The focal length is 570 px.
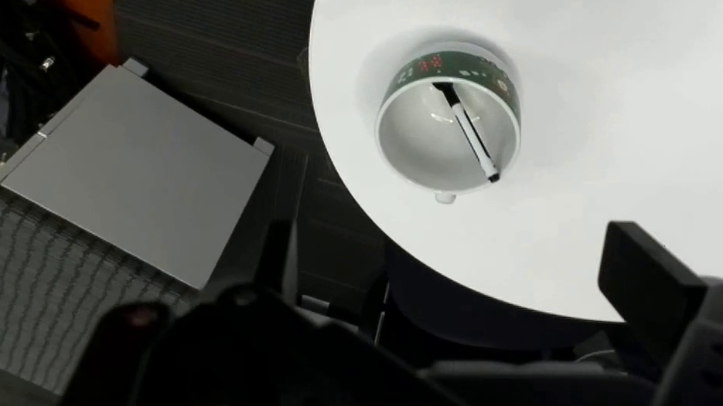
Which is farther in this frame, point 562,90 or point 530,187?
point 530,187

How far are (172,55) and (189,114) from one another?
0.163m

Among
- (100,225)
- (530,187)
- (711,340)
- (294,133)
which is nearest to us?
(711,340)

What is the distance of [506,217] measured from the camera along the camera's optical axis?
639 mm

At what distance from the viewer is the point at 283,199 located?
5.739 feet

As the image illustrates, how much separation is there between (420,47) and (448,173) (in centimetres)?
11.9

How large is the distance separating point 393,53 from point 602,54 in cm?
18.1

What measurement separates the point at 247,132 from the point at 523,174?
3.683ft

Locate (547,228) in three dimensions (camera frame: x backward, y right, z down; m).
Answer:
(-0.638, 0.205, 0.027)

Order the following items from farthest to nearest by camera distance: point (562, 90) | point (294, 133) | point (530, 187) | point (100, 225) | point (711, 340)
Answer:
point (294, 133) → point (100, 225) → point (530, 187) → point (562, 90) → point (711, 340)

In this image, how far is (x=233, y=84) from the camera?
1.483 metres

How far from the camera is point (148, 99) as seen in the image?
1501 mm

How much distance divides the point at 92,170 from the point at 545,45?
1172 millimetres

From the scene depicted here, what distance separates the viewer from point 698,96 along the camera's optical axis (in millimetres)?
498

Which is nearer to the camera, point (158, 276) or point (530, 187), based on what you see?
point (530, 187)

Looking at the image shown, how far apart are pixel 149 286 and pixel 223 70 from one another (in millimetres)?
578

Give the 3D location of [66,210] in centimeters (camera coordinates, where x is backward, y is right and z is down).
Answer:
(-126.7, -67.0, 1.6)

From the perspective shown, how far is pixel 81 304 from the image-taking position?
1406 mm

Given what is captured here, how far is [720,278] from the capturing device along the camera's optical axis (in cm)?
63.7

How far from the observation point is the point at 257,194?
1.757 metres

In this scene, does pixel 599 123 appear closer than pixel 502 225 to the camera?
Yes

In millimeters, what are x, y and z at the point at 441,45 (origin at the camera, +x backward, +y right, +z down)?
(-507, 72, -143)

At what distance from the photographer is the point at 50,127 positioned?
133.6 cm
